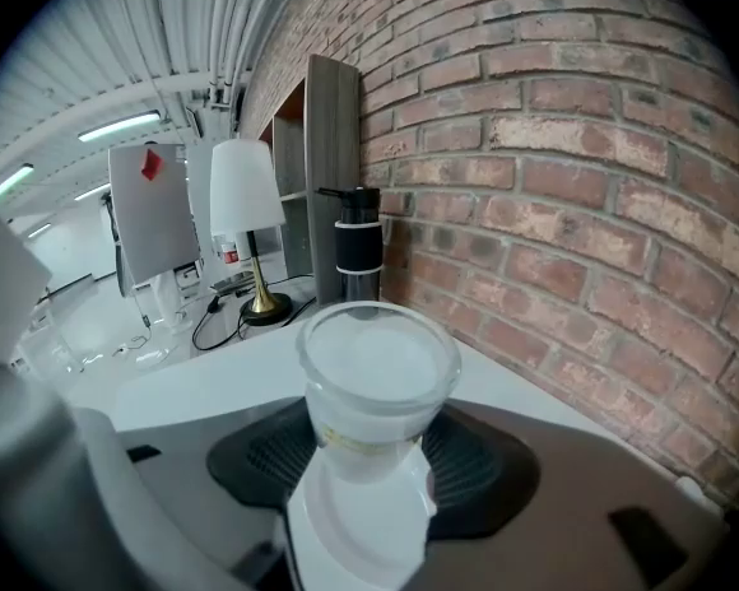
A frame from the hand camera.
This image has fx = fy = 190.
From the camera's viewpoint, the closer of the point at [358, 166] and the point at [242, 215] is the point at [242, 215].
A string stretched from the point at [358, 166] to the point at [224, 361] would measure 50.2 centimeters.
The straight-line distance between the point at [242, 215] and the point at [201, 312] is 33.6 centimeters.
The point at [201, 312] is at a depth of 43.5 centimeters.
The estimated distance from the point at [273, 163] to the point at [491, 296] is 66.5 centimeters.
Depth-wise, the point at [273, 163] exceeds the point at [491, 296] by 21.9 centimeters.
